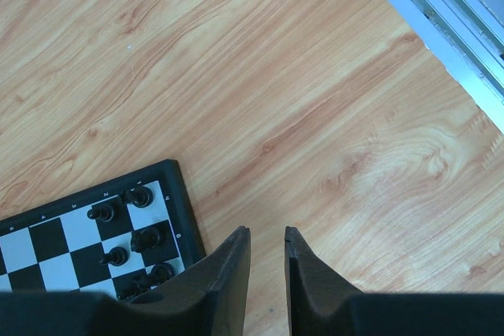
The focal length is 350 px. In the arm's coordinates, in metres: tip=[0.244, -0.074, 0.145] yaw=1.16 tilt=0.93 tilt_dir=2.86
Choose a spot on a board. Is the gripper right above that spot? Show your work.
Board: at (37, 252)
Spot straight below the gripper: (299, 223)
Gap right in the image ≈ -0.226 m
Gap up in the image ≈ -0.027 m
Image right, in the arm's axes = (cos(yaw), sin(yaw)) = (cos(1.16), sin(1.16)) = (0.399, 0.917)
Image up, in the arm's axes = (-sin(yaw), cos(yaw)) = (-0.917, 0.399)
Move = gap right × image right + gap up × image up = -0.226 × (0.399, 0.917) + (-0.027) × (-0.917, 0.399) = (-0.065, -0.218) m
New position = tip + move = (0.244, -0.074) + (-0.065, -0.218) = (0.179, -0.292) m
Distance to move = √((-0.065)² + (-0.218)²) = 0.227 m
Lined up (within 0.02 m)? 0.227 ≥ 0.02, so no
